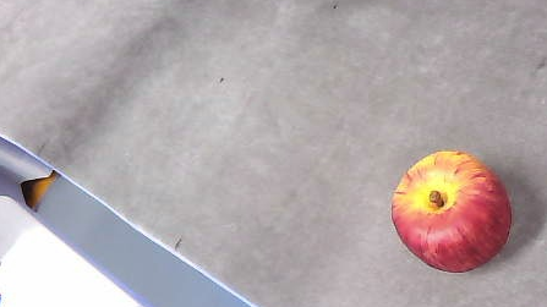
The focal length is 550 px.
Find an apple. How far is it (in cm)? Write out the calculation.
Location: (449, 199)
Edges: (409, 169), (495, 254)
Apparent size = √((495 - 409)² + (254 - 169)²) = 121 px
Actual size ≈ 7.2 cm
Distance = focal length · actual size / apparent size = 550 · 7.2 / 121 = 32.7 cm
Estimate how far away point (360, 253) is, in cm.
39.7
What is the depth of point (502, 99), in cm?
39.7
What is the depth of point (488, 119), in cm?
39.6
